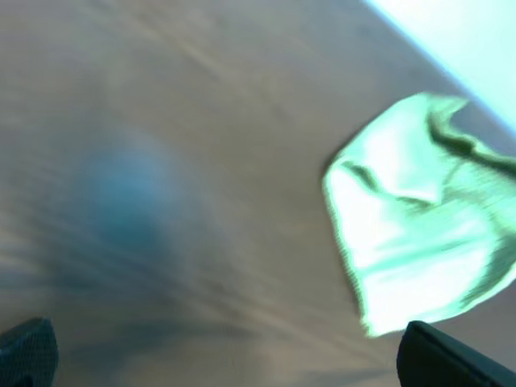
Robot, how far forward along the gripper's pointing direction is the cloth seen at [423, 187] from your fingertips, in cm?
29.0 cm
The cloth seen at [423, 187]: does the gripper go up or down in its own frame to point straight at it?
down
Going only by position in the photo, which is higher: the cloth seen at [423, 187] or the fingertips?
the cloth seen at [423, 187]
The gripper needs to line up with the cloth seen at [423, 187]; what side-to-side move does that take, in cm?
21.0 cm to the right
